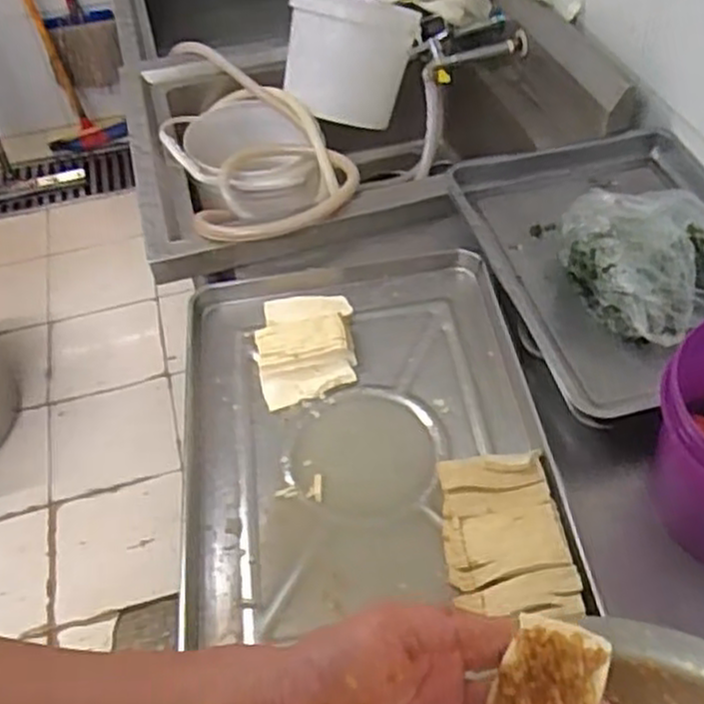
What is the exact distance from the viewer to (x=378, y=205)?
1.162m

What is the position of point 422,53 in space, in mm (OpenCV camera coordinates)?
(124, -523, 1329)

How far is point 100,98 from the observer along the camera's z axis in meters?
2.271

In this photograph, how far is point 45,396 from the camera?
6.164 ft

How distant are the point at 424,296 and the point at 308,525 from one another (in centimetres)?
36.6

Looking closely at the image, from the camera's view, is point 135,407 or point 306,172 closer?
point 306,172

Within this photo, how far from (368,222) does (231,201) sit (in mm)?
220

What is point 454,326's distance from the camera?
3.346ft

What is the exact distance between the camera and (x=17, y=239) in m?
2.190

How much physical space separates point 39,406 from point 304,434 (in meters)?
1.131

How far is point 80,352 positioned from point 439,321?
126.3 centimetres

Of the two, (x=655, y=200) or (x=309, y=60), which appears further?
(x=309, y=60)

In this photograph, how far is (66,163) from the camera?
2273 millimetres

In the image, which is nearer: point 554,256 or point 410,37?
point 554,256

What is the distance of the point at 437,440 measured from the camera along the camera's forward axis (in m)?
0.916

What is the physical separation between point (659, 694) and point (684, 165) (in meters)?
0.793

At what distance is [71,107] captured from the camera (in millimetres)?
2315

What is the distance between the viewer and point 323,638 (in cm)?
41.8

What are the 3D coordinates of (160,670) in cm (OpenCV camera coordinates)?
(-10.2, 17.0, 42.5)

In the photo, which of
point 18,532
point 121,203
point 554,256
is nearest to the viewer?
point 554,256

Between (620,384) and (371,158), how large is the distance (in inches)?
32.17

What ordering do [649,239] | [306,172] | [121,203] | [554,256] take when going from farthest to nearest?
[121,203], [306,172], [554,256], [649,239]

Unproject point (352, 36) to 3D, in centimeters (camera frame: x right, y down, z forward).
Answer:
(0.0, -52.7, 127.0)
